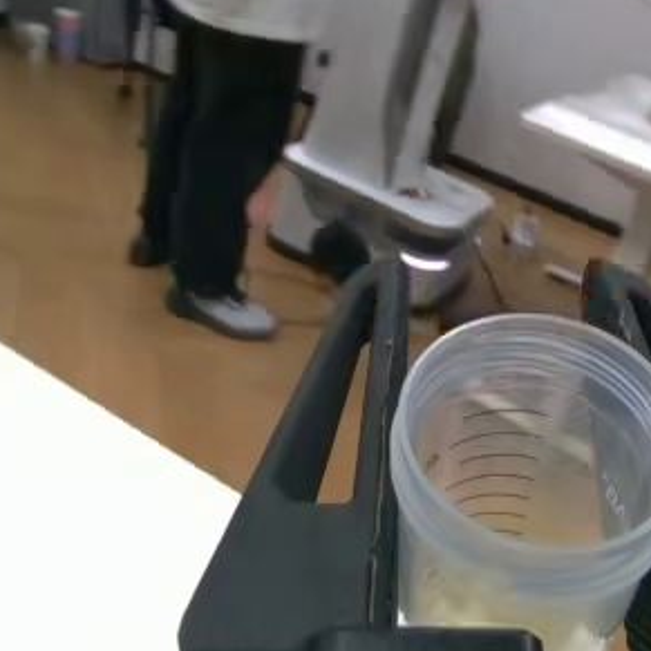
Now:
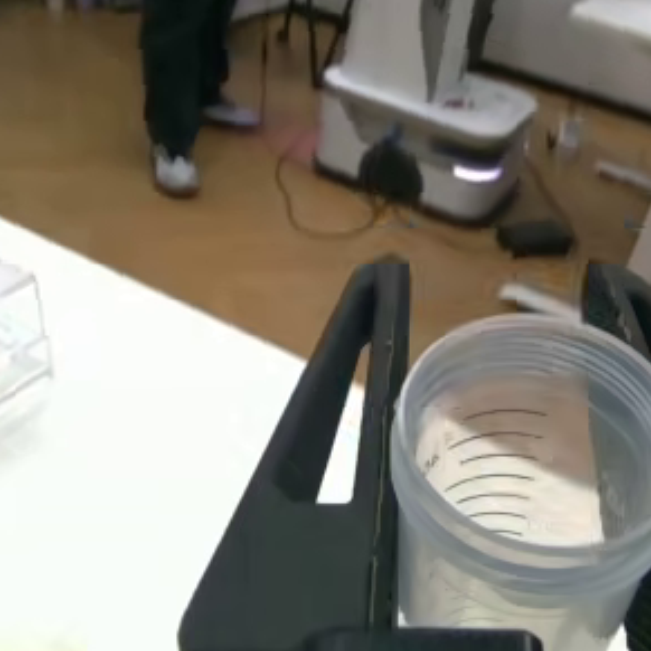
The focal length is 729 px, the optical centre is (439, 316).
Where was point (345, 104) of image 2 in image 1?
[303, 180]
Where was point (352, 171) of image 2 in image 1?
[303, 247]
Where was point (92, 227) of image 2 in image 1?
[27, 273]
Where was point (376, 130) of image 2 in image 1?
[330, 210]
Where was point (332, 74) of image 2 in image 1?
[292, 151]
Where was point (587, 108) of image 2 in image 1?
[542, 210]
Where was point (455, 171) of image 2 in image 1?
[404, 257]
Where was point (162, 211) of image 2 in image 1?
[102, 265]
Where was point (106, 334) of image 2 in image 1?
out of view
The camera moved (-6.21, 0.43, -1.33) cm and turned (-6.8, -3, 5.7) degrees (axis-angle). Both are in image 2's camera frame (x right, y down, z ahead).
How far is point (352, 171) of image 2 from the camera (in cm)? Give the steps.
Match in image 1: (303, 247)
Lens distortion: small
Corrected for the turn = (303, 247) rotated by (6.8, 3, -5.7) degrees = (330, 172)
Shift in x = 330 - 352 = -22 px
Pixels from centre = 330 - 439 = -109 px
Depth = (focal length * move right - pixels from centre * move ahead) / shift = (729 * (-6.21) - (-109) * (-1.33)) / (-22) = (-4527.09 - 144.97) / (-22) = -4672.06 / (-22) = 212.4 cm
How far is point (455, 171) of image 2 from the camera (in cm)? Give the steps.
Match in image 1: (404, 257)
Lens distortion: small
Corrected for the turn = (404, 257) rotated by (6.8, 3, -5.7) degrees = (432, 171)
Shift in x = 432 - 455 = -23 px
Pixels from centre = 432 - 439 = -7 px
Depth = (focal length * move right - pixels from centre * move ahead) / shift = (729 * (-6.21) - (-7) * (-1.33)) / (-23) = (-4527.09 - 9.31) / (-23) = -4536.4 / (-23) = 197.2 cm
